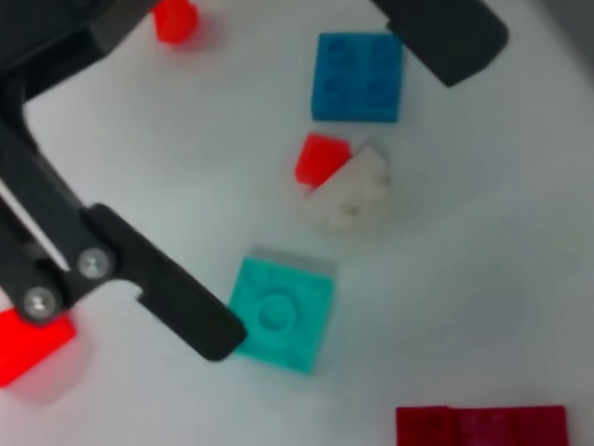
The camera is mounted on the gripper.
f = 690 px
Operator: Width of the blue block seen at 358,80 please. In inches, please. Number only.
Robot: 1.2
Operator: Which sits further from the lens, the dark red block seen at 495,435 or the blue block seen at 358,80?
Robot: blue block
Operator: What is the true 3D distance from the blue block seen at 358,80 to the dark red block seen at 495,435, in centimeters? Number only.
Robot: 12.7
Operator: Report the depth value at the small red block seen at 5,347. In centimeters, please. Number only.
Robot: 22.7
